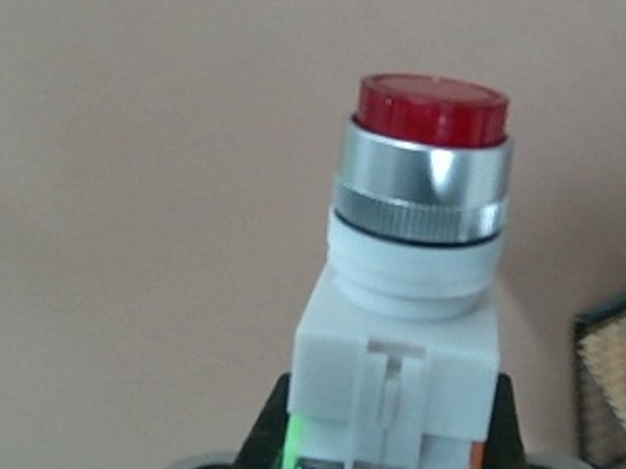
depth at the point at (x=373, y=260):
122 mm
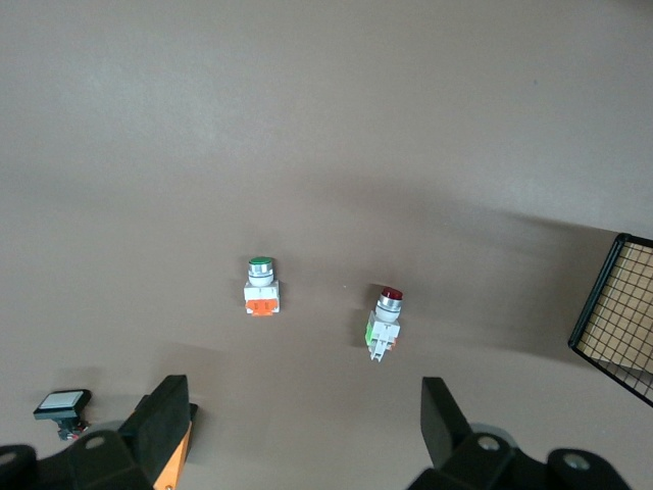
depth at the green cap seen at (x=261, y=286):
446 mm
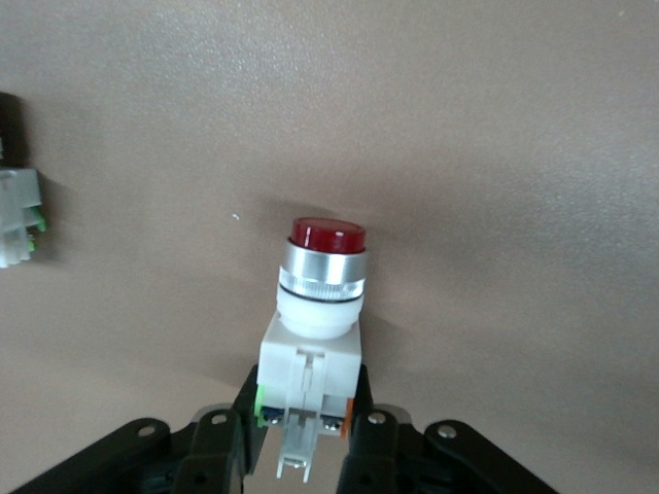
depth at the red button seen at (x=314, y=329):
120 mm
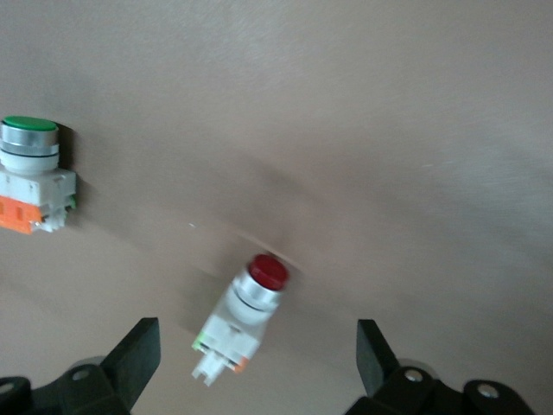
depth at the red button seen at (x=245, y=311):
187 mm
